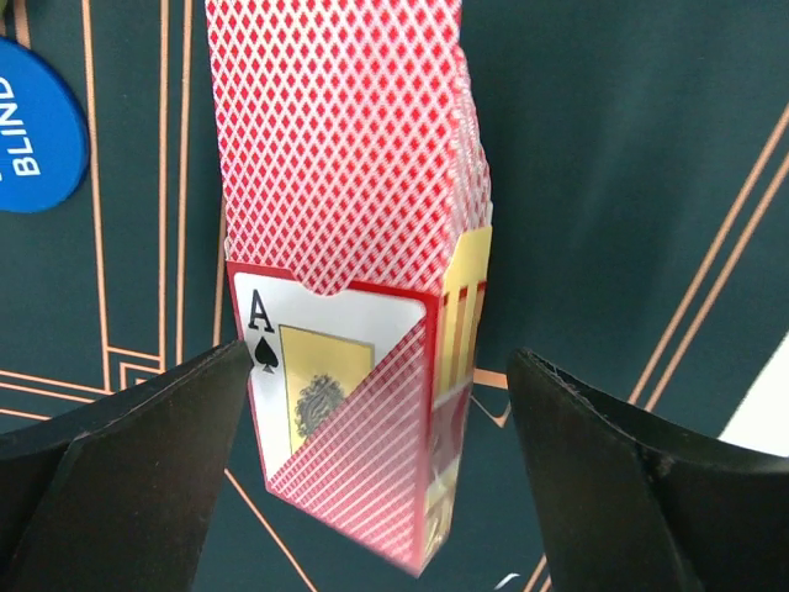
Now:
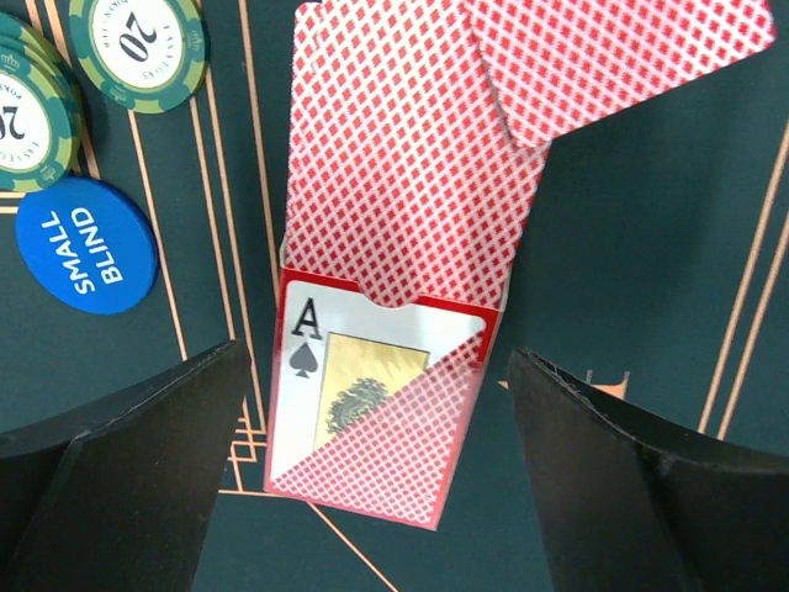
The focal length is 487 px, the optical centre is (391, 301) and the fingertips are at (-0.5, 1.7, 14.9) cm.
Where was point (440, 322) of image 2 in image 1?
[378, 310]
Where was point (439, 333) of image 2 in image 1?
[379, 323]
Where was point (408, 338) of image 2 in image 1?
[351, 330]
